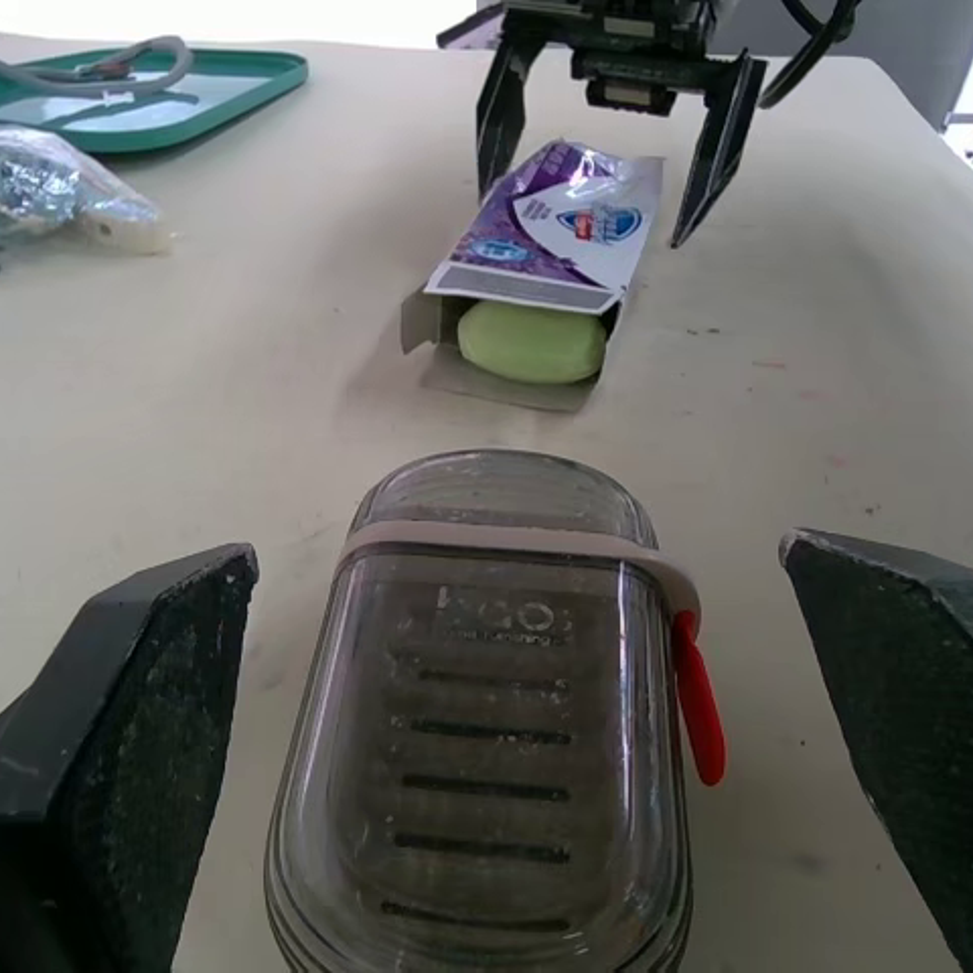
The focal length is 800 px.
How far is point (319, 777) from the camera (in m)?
0.116
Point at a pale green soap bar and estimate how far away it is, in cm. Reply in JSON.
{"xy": [528, 339], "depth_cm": 24.9}
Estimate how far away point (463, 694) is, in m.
0.124
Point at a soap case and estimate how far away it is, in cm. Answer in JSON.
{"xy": [495, 771], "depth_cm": 11.4}
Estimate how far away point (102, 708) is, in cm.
6.2
